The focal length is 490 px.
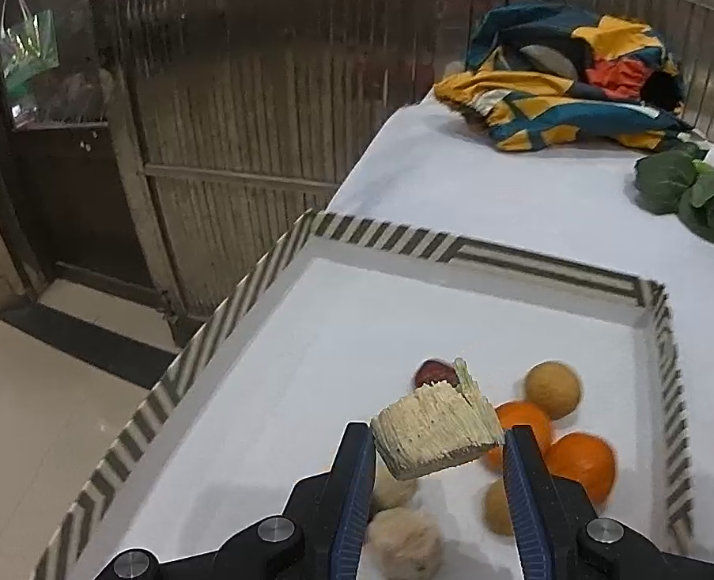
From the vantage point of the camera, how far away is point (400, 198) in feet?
1.277

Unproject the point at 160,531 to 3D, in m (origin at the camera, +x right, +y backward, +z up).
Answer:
(-0.088, -0.178, -0.099)

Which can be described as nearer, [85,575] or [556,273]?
[85,575]

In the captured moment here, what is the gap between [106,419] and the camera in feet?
3.845

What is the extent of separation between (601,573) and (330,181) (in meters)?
0.836

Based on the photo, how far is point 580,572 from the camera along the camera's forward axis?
0.063 m

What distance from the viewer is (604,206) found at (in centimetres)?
37.4

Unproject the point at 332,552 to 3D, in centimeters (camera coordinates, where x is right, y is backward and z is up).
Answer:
(-0.6, -7.5, -4.4)

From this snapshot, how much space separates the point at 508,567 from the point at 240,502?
0.113 meters

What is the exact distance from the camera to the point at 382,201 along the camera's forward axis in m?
0.387

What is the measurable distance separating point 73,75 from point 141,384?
89.8cm

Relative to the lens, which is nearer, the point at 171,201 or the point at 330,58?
the point at 330,58

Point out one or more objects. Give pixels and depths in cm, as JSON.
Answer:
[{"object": "striped-rim tray", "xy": [271, 269], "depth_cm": 27.3}]

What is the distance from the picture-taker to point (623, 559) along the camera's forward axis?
0.060 meters

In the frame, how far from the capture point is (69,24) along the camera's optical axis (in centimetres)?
99.9

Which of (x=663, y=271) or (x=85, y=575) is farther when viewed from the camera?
(x=663, y=271)

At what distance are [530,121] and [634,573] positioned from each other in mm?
459

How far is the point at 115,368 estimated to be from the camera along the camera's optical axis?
1305 millimetres
